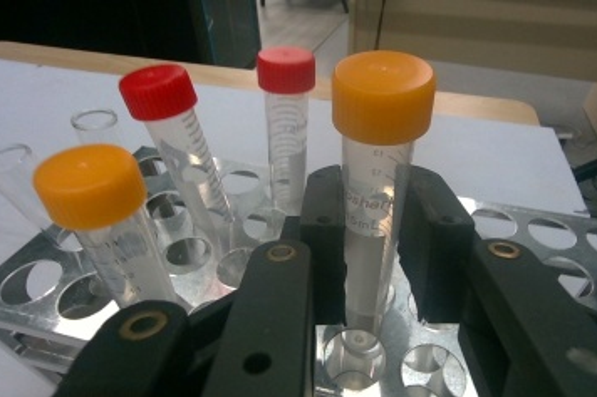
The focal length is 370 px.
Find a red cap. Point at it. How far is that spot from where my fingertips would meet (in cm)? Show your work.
Where the fingertips would meet: pixel (373, 222), depth: about 11.2 cm
Red cap: pixel (284, 62), depth: about 12.5 cm
Ahead = object depth - fingertip depth = 12.5 - 11.2 = 1.3 cm
Right of the fingertips: about -3.0 cm
Down from the fingertips: about -5.4 cm
Total distance = sqrt(ahead^2 + right^2 + down^2) = sqrt(1.3^2 + (-3.0)^2 + (-5.4)^2) = 6.3 cm
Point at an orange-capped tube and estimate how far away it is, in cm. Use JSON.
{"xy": [89, 188], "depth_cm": 7.9}
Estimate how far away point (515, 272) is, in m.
0.067
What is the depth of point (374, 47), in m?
1.449
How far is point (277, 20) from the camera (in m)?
2.895
